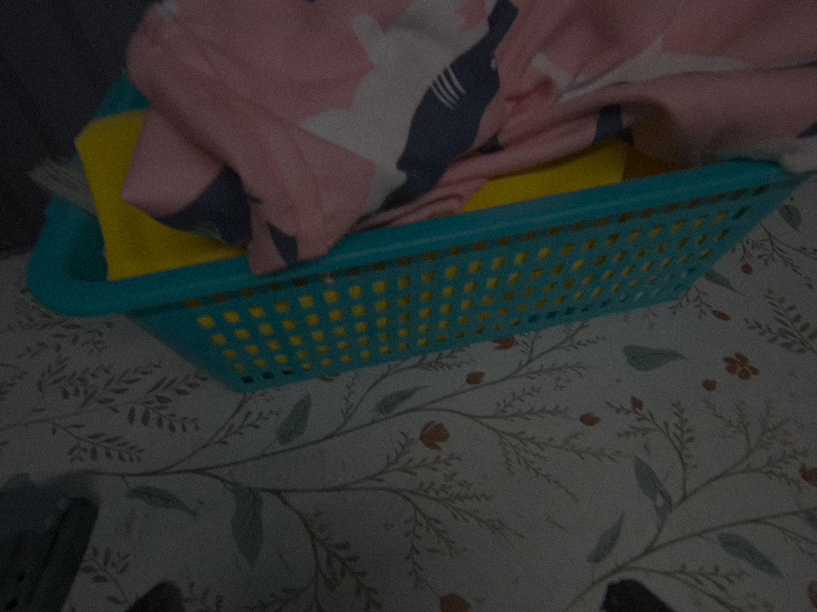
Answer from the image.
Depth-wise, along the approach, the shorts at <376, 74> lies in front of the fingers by 4 in.
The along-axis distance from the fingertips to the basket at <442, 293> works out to 5 in.
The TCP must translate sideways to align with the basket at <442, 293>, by 1 in to the right.
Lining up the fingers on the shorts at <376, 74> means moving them 0 in to the left and 4 in up.
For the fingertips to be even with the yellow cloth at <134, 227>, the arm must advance 4 in.
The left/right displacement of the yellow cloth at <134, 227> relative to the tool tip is 4 in to the left.
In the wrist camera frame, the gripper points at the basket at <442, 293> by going up.
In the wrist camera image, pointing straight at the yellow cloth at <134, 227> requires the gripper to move up.
